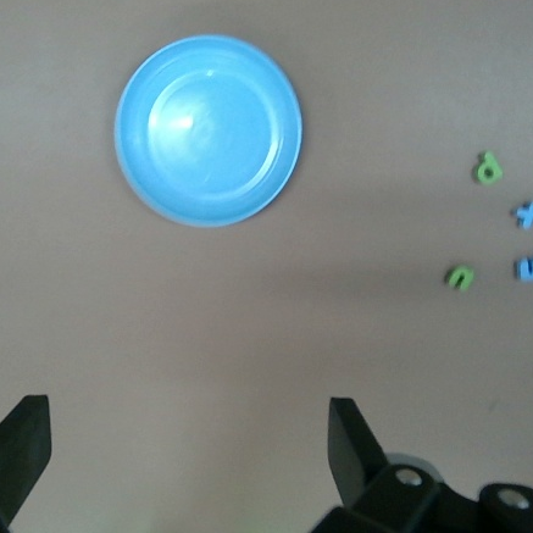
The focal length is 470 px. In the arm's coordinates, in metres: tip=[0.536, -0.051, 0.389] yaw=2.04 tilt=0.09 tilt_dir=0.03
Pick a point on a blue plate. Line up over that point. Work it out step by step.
Blue plate: at (207, 125)
Where the gripper would land: (222, 241)
Offset right in the picture ~ -0.014 m
Offset up in the picture ~ 0.132 m
Picture right, in the arm's axes = (cos(yaw), sin(yaw)) = (cos(2.04), sin(2.04)) = (-0.452, 0.892)
Picture up, in the arm's axes = (-sin(yaw), cos(yaw)) = (-0.892, -0.452)
Move = offset right * picture right + offset up * picture up = -0.014 * (-0.452, 0.892) + 0.132 * (-0.892, -0.452) = (-0.111, -0.072) m
Goal = tip + move = (0.536, -0.051) + (-0.111, -0.072) = (0.425, -0.123) m
Distance to move = sqrt((-0.111)**2 + (-0.072)**2) = 0.132 m
Lined up to begin with (within 0.02 m)? 0.132 >= 0.02, so no
